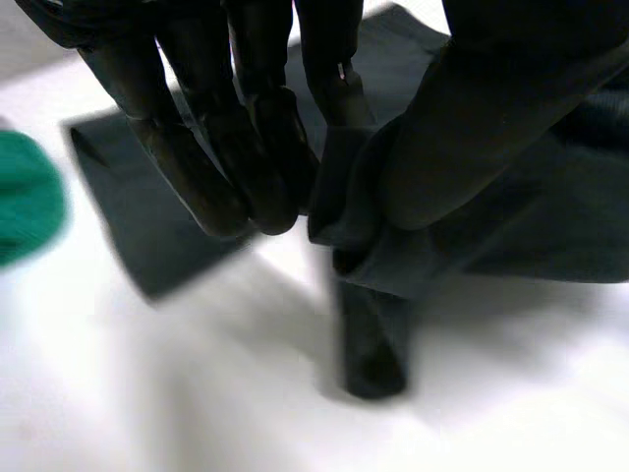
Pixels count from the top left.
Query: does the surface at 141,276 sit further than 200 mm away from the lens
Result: Yep.
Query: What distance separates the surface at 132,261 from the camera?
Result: 326 mm.
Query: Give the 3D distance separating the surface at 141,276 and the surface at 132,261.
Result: 19 mm.
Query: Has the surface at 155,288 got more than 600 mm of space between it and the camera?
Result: Nope.
